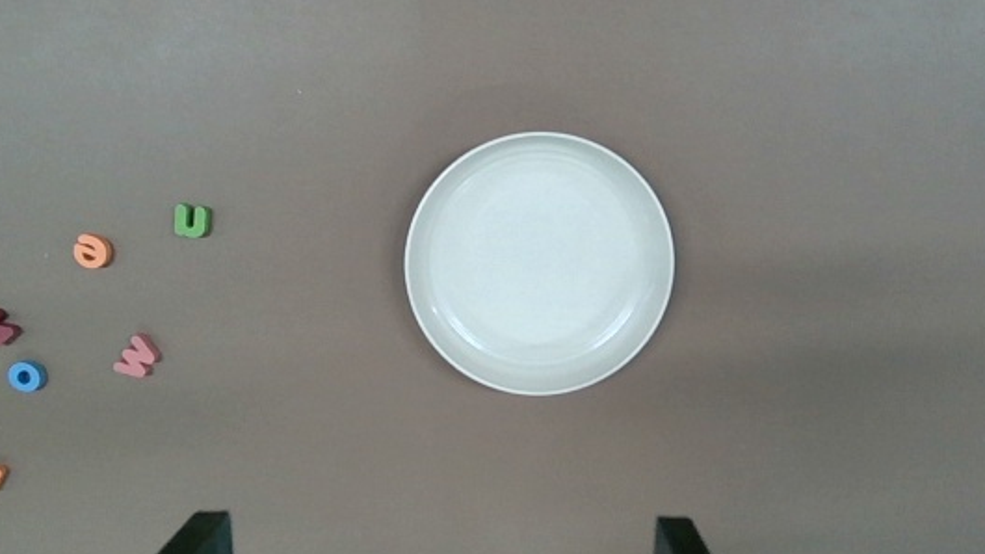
> Quick check: width of the plate, in centimetres? Reply in plain English.
Close to 19.8 cm.
> How far is the plate from me, looking through this camera, in centimetres? Reply in plain English.
It's 54.5 cm away.
